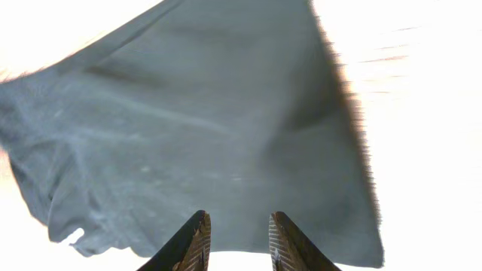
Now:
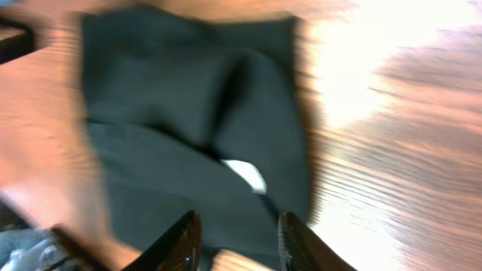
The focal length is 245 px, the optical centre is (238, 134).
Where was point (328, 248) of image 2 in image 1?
on the gripper
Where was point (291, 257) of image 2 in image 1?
on the gripper
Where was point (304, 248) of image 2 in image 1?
on the gripper
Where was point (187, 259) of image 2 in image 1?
on the gripper
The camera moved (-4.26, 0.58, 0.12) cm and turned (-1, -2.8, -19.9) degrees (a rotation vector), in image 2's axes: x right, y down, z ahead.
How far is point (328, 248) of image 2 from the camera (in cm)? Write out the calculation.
In image 1: it moves with the camera, so can't triangulate
Estimated depth: about 6.4 cm
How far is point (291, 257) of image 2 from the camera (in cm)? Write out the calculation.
In image 1: it moves with the camera, so can't triangulate
Estimated depth: about 7.7 cm
